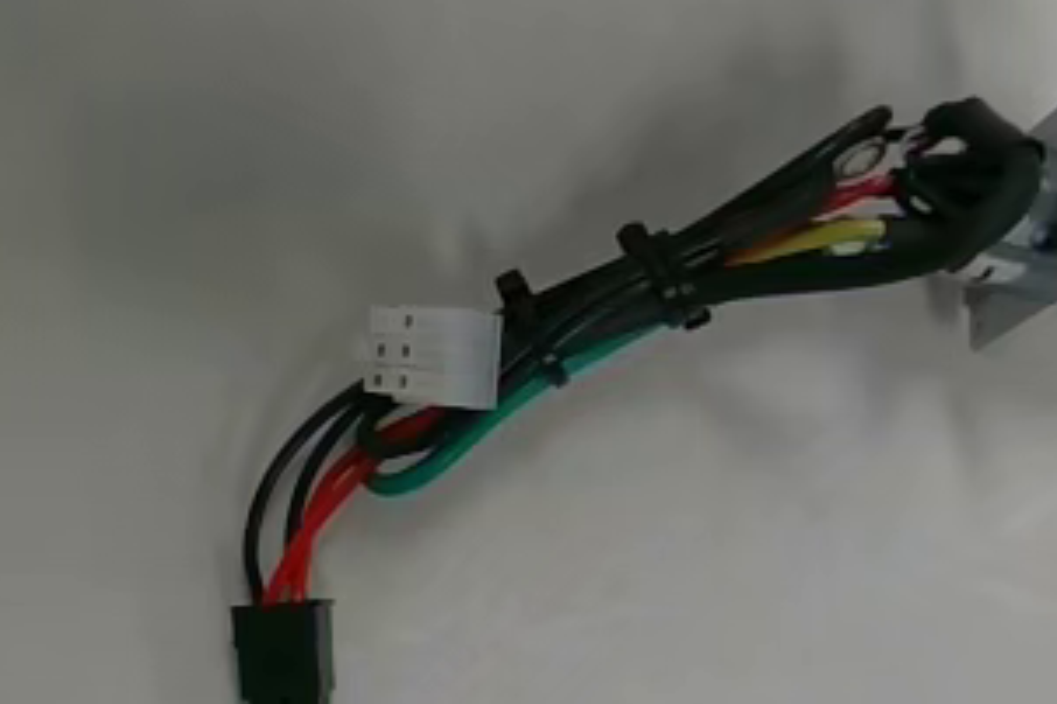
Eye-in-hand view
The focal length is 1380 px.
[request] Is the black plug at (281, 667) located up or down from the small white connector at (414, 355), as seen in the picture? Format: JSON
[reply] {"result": "down"}
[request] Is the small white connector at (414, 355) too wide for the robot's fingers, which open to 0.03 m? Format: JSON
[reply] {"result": false}
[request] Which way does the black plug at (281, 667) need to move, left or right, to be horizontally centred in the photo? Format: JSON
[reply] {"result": "right"}
